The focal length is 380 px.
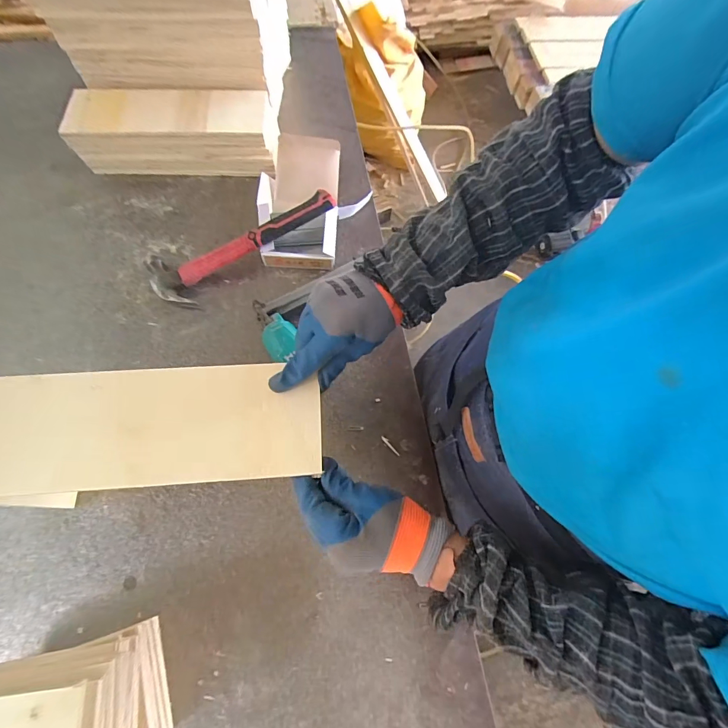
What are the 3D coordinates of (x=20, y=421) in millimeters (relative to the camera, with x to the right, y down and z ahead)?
(-331, 55, 370)

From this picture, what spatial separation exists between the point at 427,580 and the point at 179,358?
0.47m

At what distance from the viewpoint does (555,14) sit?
78.44 inches

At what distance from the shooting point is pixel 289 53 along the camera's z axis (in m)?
0.88

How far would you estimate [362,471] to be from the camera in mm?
553

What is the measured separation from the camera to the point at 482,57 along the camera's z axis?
207.5cm

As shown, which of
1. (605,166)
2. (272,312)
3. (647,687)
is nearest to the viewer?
(647,687)

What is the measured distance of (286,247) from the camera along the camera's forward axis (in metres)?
0.67

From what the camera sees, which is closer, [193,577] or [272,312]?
[193,577]

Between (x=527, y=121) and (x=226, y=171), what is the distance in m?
0.59

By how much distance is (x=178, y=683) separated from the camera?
445 millimetres

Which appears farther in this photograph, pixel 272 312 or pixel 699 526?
pixel 272 312

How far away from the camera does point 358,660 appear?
18.45 inches

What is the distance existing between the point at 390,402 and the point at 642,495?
386 millimetres

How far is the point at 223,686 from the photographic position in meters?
0.45

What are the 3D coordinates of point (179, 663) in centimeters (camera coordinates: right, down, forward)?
(-21.7, 35.3, 45.3)

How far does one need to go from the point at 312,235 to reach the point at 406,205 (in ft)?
3.94

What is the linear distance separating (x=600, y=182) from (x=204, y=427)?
0.44 meters

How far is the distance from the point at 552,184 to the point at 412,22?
2.25 m

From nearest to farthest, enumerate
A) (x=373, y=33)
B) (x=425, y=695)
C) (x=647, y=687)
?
(x=647, y=687) < (x=425, y=695) < (x=373, y=33)

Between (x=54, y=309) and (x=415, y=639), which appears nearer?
(x=415, y=639)

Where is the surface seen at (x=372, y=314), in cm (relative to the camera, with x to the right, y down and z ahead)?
(0.8, -4.7, 36.6)

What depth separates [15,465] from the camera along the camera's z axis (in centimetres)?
35.5
